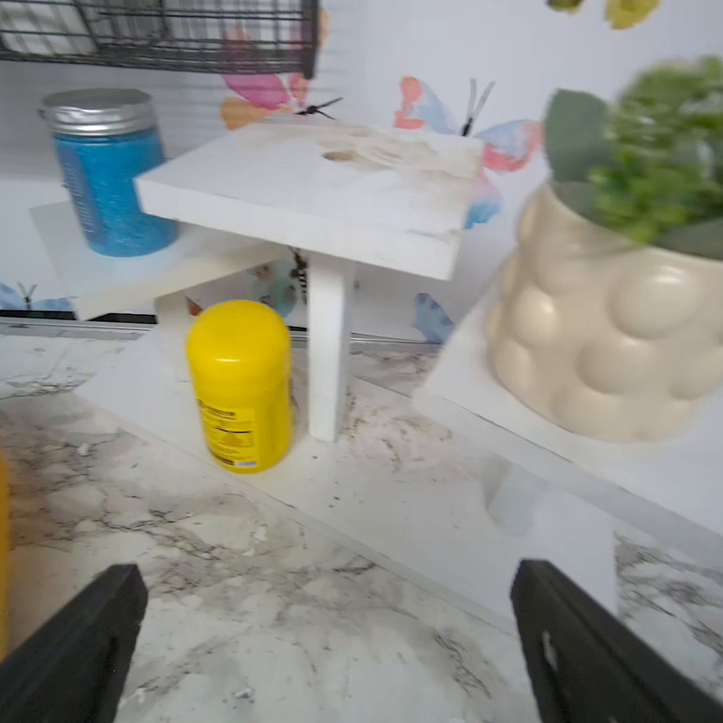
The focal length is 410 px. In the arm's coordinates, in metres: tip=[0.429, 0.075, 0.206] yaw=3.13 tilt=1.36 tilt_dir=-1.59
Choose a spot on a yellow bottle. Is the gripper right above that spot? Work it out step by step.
Yellow bottle: at (239, 335)
Going straight down, the gripper lands: below the image
Error right in the image ~ -0.049 m
Error up in the image ~ 0.173 m
Image right, in the arm's axes = (cos(yaw), sin(yaw)) = (cos(3.13), sin(3.13)) = (-1.000, 0.012)
Image up, in the arm's axes = (-sin(yaw), cos(yaw)) = (-0.012, -1.000)
Move = error right * image right + error up * image up = -0.049 * (-1.000, 0.012) + 0.173 * (-0.012, -1.000) = (0.047, -0.174) m
Goal = tip + move = (0.429, 0.075) + (0.047, -0.174) = (0.476, -0.099) m
Length of the move = sqrt(0.047**2 + (-0.174)**2) = 0.180 m
Lined up (within 0.02 m)? 0.180 >= 0.02, so no
